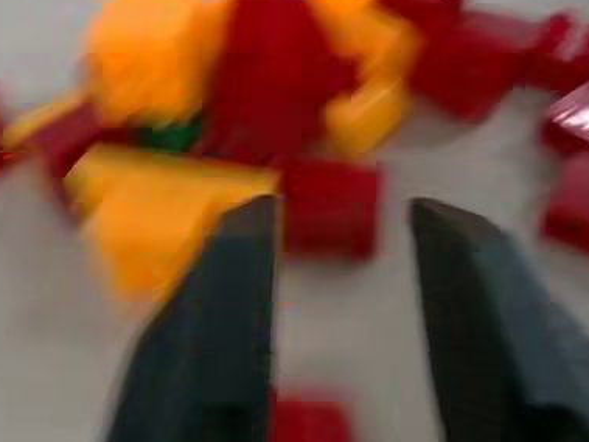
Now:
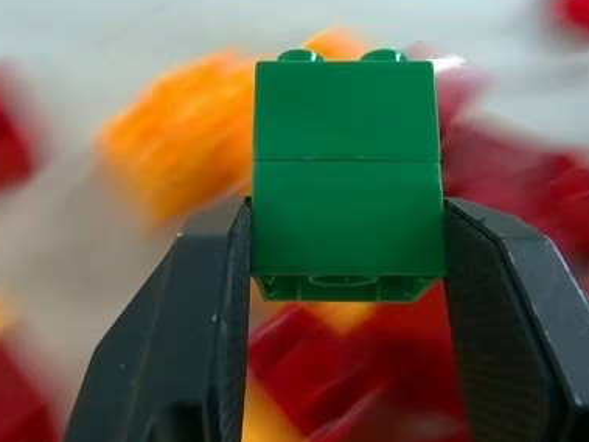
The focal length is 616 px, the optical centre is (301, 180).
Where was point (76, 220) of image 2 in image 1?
hidden
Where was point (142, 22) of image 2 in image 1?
out of view
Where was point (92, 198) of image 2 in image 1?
hidden
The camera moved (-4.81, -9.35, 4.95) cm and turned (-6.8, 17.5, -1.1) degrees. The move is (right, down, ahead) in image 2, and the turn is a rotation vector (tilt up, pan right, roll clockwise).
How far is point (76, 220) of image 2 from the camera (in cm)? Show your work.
Match in image 1: hidden, so can't triangulate
Depth ≈ 18.2 cm
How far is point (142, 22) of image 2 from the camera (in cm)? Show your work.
Match in image 1: out of view, so can't triangulate
Depth ≈ 24.6 cm
